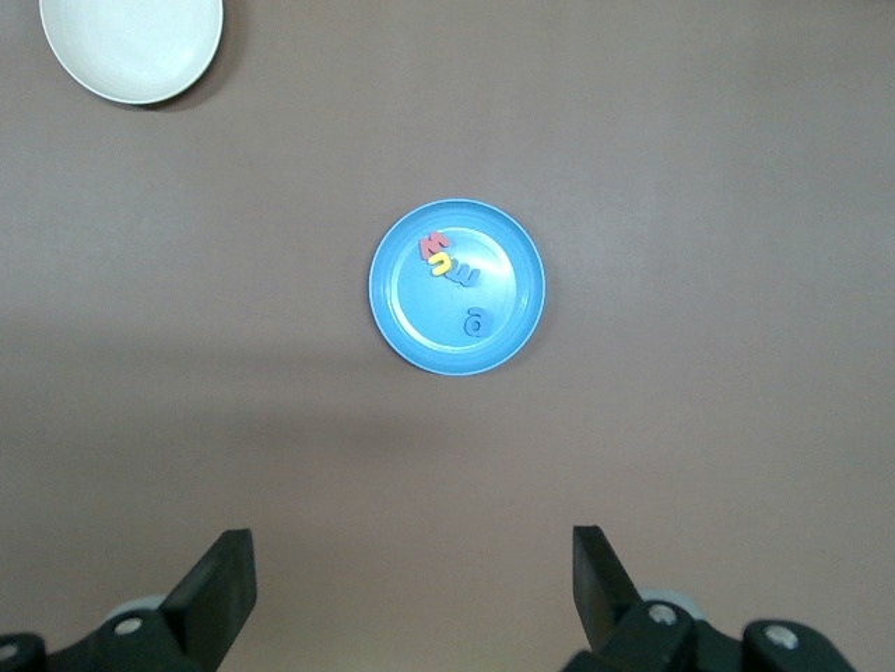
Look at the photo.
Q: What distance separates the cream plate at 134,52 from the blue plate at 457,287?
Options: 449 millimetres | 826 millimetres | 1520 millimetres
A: 449 millimetres
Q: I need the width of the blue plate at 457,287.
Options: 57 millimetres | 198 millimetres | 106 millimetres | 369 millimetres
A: 198 millimetres
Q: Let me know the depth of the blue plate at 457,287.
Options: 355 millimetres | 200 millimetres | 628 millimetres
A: 628 millimetres
